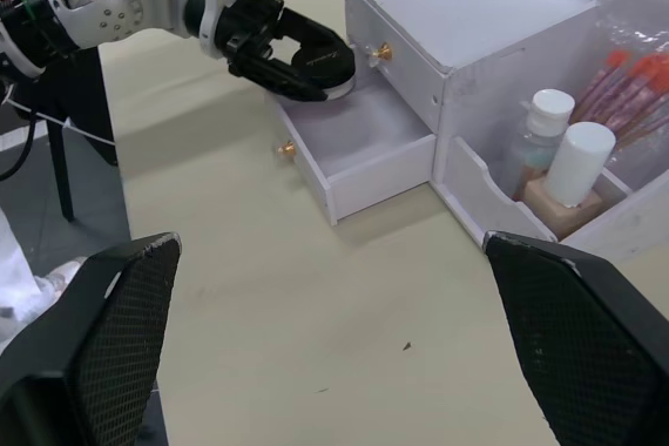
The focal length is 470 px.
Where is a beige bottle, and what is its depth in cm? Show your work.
Location: (563, 201)
Endpoints: (545, 224), (611, 133)
Size in pixels = sqrt((611 - 545)^2 + (224 - 133)^2) = 112 px
Physical size ≈ 6.3 cm
Distance = focal length * physical size / size in pixels = 470 * 6.3 / 112 = 26.4 cm
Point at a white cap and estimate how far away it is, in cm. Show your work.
Location: (583, 151)
Endpoints: (558, 201), (598, 124)
Size in pixels = sqrt((598 - 558)^2 + (201 - 124)^2) = 87 px
Physical size ≈ 4.7 cm
Distance = focal length * physical size / size in pixels = 470 * 4.7 / 87 = 25.4 cm
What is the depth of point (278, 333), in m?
0.312
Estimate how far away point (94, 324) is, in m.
0.063
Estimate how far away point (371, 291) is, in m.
0.325
